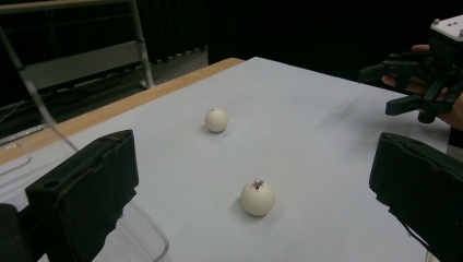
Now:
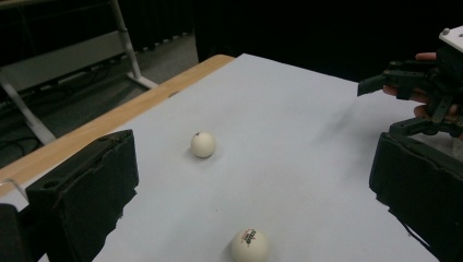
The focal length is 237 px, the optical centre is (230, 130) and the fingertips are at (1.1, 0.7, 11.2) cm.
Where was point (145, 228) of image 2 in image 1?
[160, 185]
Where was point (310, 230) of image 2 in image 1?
[313, 193]
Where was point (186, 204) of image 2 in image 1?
[199, 167]
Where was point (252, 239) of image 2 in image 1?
[261, 186]
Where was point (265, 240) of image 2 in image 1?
[272, 191]
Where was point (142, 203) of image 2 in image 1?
[158, 166]
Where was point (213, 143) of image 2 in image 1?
[226, 120]
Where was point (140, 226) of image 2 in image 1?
[155, 183]
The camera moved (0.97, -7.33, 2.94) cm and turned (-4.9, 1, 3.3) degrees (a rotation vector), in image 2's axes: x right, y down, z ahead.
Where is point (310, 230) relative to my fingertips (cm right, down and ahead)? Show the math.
Match in image 1: (313, 193)
Lens distortion: small
Corrected for the turn = (313, 193) rotated by (4.9, -1, -3.3) degrees = (310, 167)
Parallax in y = 167 - 230 = -63 px
Pixels from centre = 167 - 130 = 37 px
Depth = (focal length * move down - pixels from centre * move ahead) / parallax = (237 * (-7.33) - 37 * 2.94) / (-63) = (-1737.21 - 108.78) / (-63) = -1845.99 / (-63) = 29.3 cm
Right of the camera = (x - centre x) * depth / focal length = (310 - 230) * 29.3 / 237 = 9.9 cm
Down from the camera = (y - centre y) * depth / focal length = (230 - 130) * 29.3 / 237 = 12.4 cm
From the fingertips = (right, down, depth) - fingertips = (9.9, 12.4, 29.3) - (1.1, 0.7, 11.2) = (8.8, 11.7, 18.1) cm
Would closing now pinch that exact spot? no
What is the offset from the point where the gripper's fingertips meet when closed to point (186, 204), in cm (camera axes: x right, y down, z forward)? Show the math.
Match in image 1: (199, 167)
Lens distortion: small
Corrected for the turn = (199, 167) rotated by (4.9, -1, -3.3) degrees = (197, 148)
Parallax in y = 148 - 204 = -56 px
Pixels from centre = 148 - 130 = 18 px
Depth = (focal length * move down - pixels from centre * move ahead) / parallax = (237 * (-7.33) - 18 * 2.94) / (-56) = (-1737.21 - 52.92) / (-56) = -1790.13 / (-56) = 32.0 cm
Right of the camera = (x - centre x) * depth / focal length = (186 - 230) * 32.0 / 237 = -5.9 cm
Down from the camera = (y - centre y) * depth / focal length = (204 - 130) * 32.0 / 237 = 10.0 cm
From the fingertips = (right, down, depth) - fingertips = (-5.9, 10.0, 32.0) - (1.1, 0.7, 11.2) = (-7.0, 9.3, 20.8) cm
Would closing now pinch that exact spot? no
